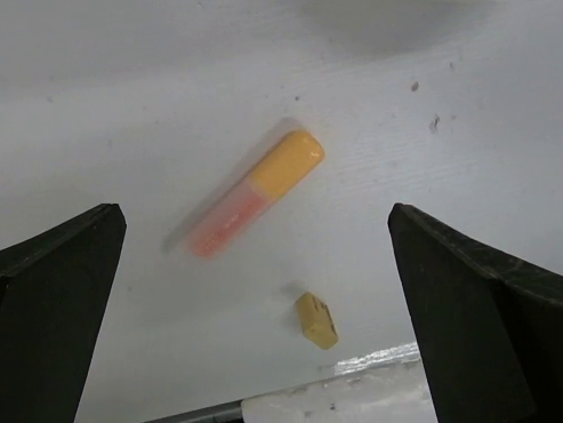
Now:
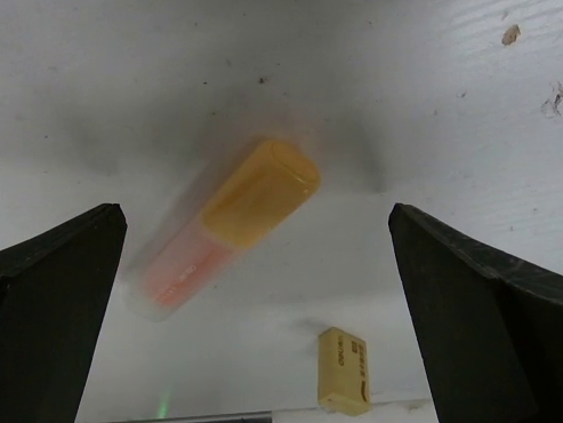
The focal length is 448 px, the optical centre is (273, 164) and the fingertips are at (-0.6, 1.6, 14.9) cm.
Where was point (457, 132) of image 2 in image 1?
[391, 136]
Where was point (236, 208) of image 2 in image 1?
[276, 168]
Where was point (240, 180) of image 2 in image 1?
[281, 150]
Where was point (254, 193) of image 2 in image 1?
[289, 158]
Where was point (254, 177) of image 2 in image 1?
[290, 148]
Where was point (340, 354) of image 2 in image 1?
[315, 305]
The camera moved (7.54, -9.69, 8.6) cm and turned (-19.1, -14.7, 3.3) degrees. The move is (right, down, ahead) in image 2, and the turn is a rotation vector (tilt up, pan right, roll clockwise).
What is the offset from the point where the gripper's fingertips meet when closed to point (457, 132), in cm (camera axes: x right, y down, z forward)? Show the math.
In image 1: (391, 136)
Lens distortion: small
Corrected for the turn = (391, 136) rotated by (19.1, 14.7, -3.3) degrees = (538, -50)
Parallax in y = -50 - 132 = -182 px
Pixels from centre = -50 - 164 = -214 px
Depth = (focal length · move down - pixels from centre · move ahead) / parallax = (448 · (-9.69) - (-214) · 8.6) / (-182) = (-4341.12 - (-1840.4)) / (-182) = -2500.72 / (-182) = 13.7 cm
Right of the camera = (x - centre x) · depth / focal length = (457 - 273) · 13.7 / 448 = 5.6 cm
Down from the camera = (y - centre y) · depth / focal length = (132 - 164) · 13.7 / 448 = -1.0 cm
Offset = (right, down, depth) - fingertips = (5.6, -1.0, 13.7) - (-0.6, 1.6, 14.9) = (6.2, -2.6, -1.2) cm
Would the fingertips close on that exact spot? no
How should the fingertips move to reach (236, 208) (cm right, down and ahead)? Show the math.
In image 1: (276, 168)
Lens distortion: small
Corrected for the turn = (276, 168) rotated by (19.1, 14.7, -3.3) degrees = (394, 6)
Parallax in y = 6 - 208 = -202 px
Pixels from centre = 6 - 164 = -158 px
Depth = (focal length · move down - pixels from centre · move ahead) / parallax = (448 · (-9.69) - (-158) · 8.6) / (-202) = (-4341.12 - (-1358.8)) / (-202) = -2982.32 / (-202) = 14.8 cm
Right of the camera = (x - centre x) · depth / focal length = (236 - 273) · 14.8 / 448 = -1.2 cm
Down from the camera = (y - centre y) · depth / focal length = (208 - 164) · 14.8 / 448 = 1.5 cm
Offset = (right, down, depth) - fingertips = (-1.2, 1.5, 14.8) - (-0.6, 1.6, 14.9) = (-0.6, -0.1, -0.1) cm
Would the fingertips close on that exact spot? yes
